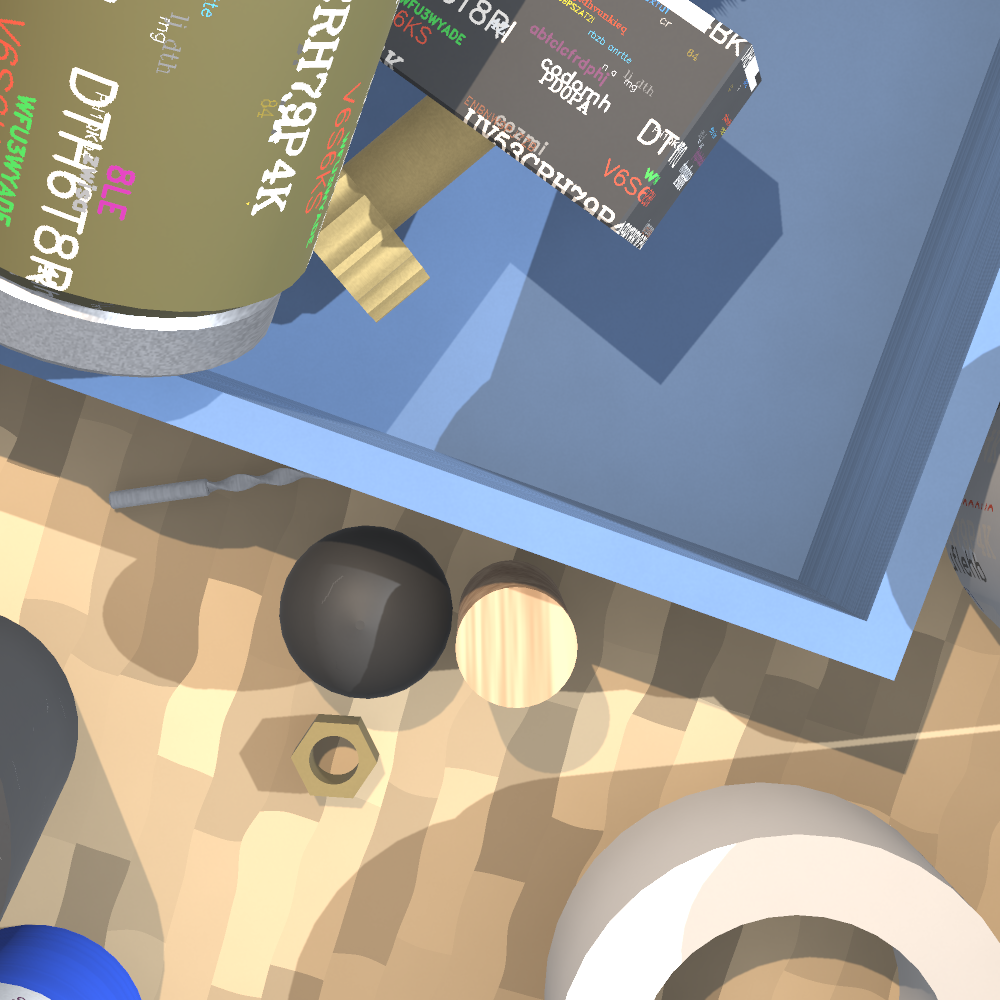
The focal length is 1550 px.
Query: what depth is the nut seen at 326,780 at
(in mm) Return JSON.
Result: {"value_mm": 401}
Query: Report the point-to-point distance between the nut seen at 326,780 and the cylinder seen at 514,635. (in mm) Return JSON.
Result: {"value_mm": 81}
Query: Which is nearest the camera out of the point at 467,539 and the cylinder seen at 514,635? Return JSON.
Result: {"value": "cylinder seen at 514,635"}
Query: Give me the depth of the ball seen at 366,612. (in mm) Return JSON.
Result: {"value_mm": 363}
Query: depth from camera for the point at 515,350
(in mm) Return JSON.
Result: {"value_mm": 399}
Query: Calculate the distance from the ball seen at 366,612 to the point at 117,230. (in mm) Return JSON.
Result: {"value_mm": 119}
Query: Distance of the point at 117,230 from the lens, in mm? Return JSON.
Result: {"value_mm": 279}
